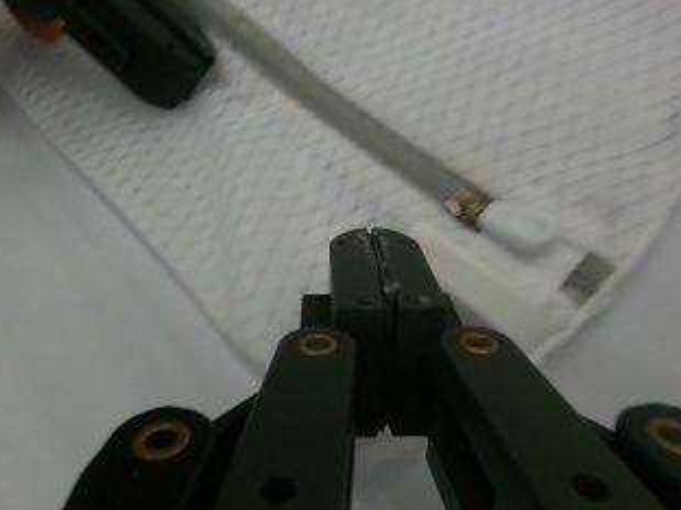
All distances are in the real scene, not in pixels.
[request] How far apart, point to point, are pixel (228,31) and pixel (22,147)?
[reply] Around 0.093 metres.
[request] Is pixel (228,31) nearer than 0.096 metres to the camera or not? (yes/no)
[reply] No.
[request] how far away is pixel (651,116) from the camera in this shot
[reply] Around 0.133 metres.
[request] Between pixel (258,256) and pixel (22,147), which is further from where the shot was taken?
[reply] Pixel (22,147).
[request] Camera distance of pixel (36,493)?
[reply] Around 0.124 metres.
[request] I'd like to know how much farther pixel (330,42) is than pixel (247,362) from where the camera is.
[reply] Around 0.050 metres.
[request] Work out how far pixel (651,116) is from pixel (247,362).
[reply] Around 0.132 metres.
